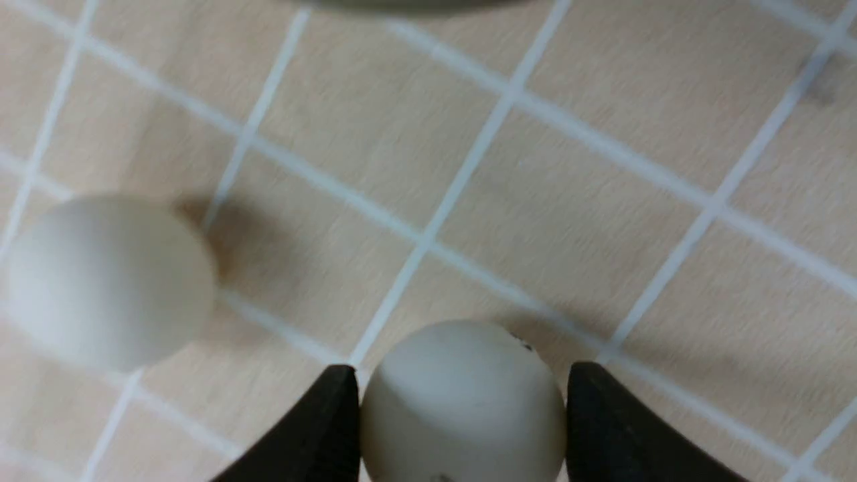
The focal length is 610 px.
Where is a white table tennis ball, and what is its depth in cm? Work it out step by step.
Location: (462, 410)
Edges: (363, 401), (562, 401)
Apparent span = 562 - 363 = 199 px
Actual span ≈ 3.4 cm
Distance from the camera = focal length * actual span / apparent span = 610 * 3.4 / 199 = 10.4 cm
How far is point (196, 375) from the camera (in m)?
0.155
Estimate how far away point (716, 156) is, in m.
0.124
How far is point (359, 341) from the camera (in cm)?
14.5
